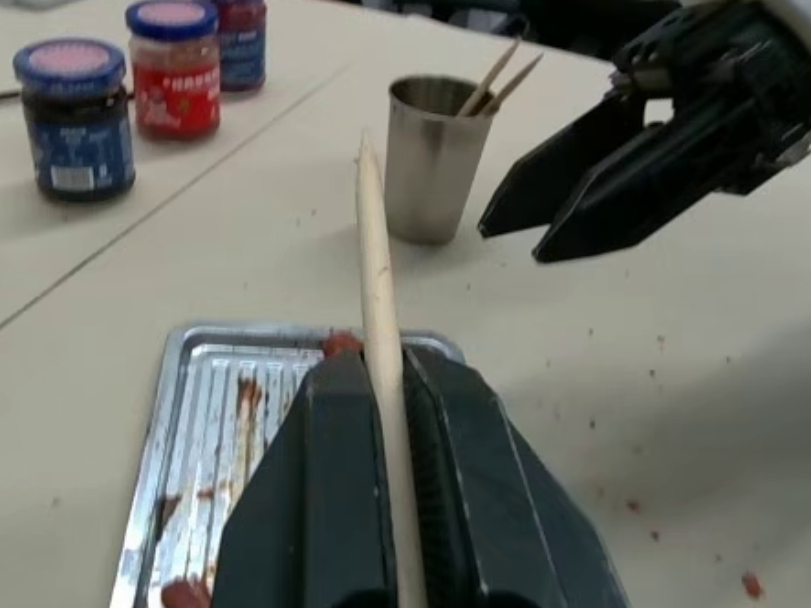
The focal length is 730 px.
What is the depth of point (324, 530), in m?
0.062
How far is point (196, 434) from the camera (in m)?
0.292
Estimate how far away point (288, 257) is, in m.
0.405
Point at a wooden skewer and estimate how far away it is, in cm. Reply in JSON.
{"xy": [379, 356], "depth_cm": 9.4}
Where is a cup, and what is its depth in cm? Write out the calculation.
Position in the image: (440, 158)
Endpoints: (432, 244), (442, 78)
Size in pixels = sqrt((442 - 432)^2 + (244 - 78)^2) = 166 px
Real size ≈ 9.7 cm
Depth = focal length * real size / size in pixels = 730 * 9.7 / 166 = 42.7 cm
